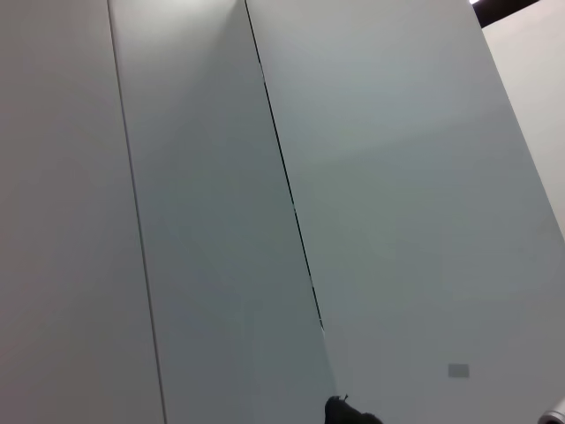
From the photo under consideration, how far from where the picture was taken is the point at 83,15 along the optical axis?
0.71 meters

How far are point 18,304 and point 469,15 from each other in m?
0.85

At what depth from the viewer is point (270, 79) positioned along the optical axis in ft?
3.68

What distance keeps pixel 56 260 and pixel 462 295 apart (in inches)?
24.10

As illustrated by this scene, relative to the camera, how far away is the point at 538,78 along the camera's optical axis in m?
1.71

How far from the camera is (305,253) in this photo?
100.5 cm

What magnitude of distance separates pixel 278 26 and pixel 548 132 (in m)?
1.00

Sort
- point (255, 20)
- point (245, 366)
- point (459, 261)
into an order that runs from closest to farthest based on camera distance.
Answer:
point (245, 366), point (459, 261), point (255, 20)

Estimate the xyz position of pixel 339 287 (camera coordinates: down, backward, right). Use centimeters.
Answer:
(13.0, -95.9, 11.2)

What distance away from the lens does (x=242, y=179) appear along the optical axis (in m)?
0.91

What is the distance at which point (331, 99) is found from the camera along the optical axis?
1041 millimetres

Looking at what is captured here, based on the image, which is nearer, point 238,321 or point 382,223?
point 238,321

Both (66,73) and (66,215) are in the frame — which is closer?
(66,215)

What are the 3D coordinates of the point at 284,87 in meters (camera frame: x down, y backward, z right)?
(-0.259, -1.100, 0.017)

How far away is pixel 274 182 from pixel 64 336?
21.86 inches

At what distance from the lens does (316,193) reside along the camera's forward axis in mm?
1016

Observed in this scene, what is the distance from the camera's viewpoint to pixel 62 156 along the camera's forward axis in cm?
59.0

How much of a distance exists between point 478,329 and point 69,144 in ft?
2.12

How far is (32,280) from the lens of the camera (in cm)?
50.5

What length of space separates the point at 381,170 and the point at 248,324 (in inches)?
14.91

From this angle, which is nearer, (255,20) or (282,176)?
(282,176)

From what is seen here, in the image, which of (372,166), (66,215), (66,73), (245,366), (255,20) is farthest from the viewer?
(255,20)

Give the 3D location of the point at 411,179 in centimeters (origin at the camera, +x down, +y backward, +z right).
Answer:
(-6.1, -93.4, 23.4)
